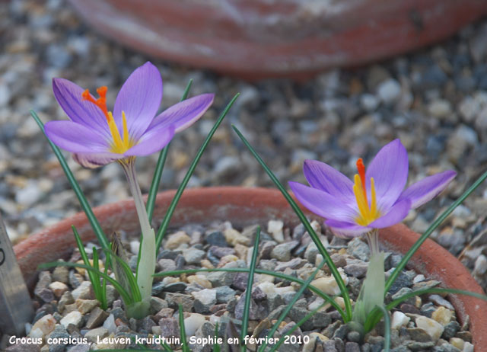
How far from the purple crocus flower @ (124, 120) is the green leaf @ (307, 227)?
61 mm.
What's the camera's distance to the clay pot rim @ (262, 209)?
364 mm.
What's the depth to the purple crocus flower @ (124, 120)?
290 mm.
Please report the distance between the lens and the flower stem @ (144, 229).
306 mm.
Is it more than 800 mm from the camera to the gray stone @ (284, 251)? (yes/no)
No.
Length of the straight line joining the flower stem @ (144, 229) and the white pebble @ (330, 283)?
60 mm.
